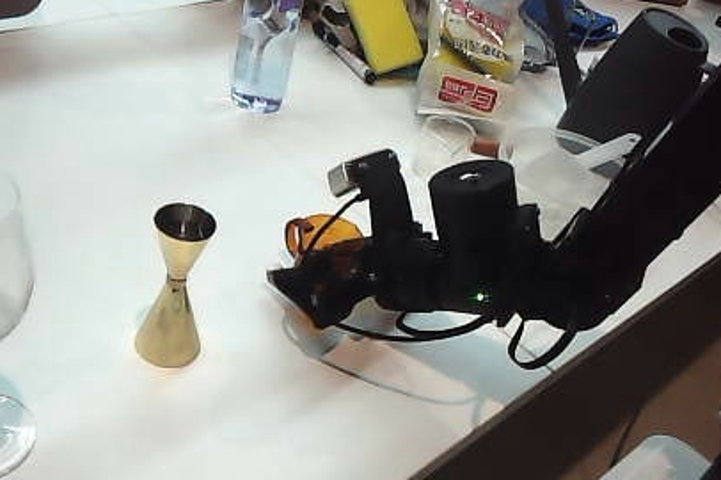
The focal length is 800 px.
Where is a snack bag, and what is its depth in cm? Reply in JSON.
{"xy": [475, 50], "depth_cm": 98.1}
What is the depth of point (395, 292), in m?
0.645
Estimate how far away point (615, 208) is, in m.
0.516
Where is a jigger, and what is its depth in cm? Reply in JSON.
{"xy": [167, 344], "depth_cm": 61.9}
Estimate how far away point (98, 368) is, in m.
0.613
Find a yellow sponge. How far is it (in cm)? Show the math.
Position in the image: (380, 20)
Edges: (359, 37), (408, 18)
Size in pixels = √((408 − 359)² + (37 − 18)²) = 53 px
Actual size ≈ 7.0 cm
Distance = focal length × actual size ÷ size in pixels = 800 × 7.0 ÷ 53 = 105.7 cm
